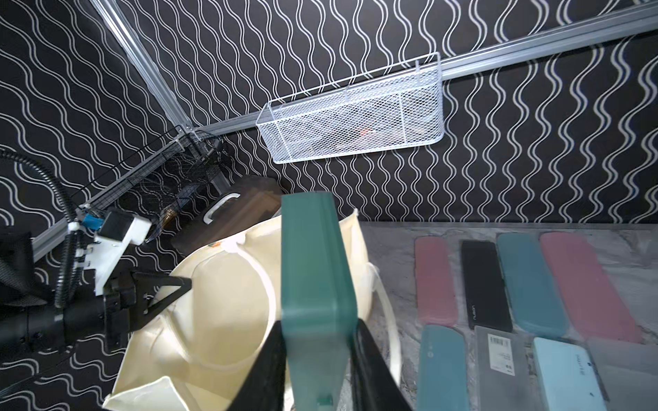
farther from camera: the spot at <327, 340> or the spot at <108, 257>?
Answer:
the spot at <108, 257>
farther from camera: the spot at <514, 218> or the spot at <332, 366>?
Answer:
the spot at <514, 218>
farther from camera: the spot at <322, 70> or the spot at <509, 335>?
Answer:
the spot at <322, 70>
Camera distance of the spot at <427, 50>?
Answer:
about 504 mm
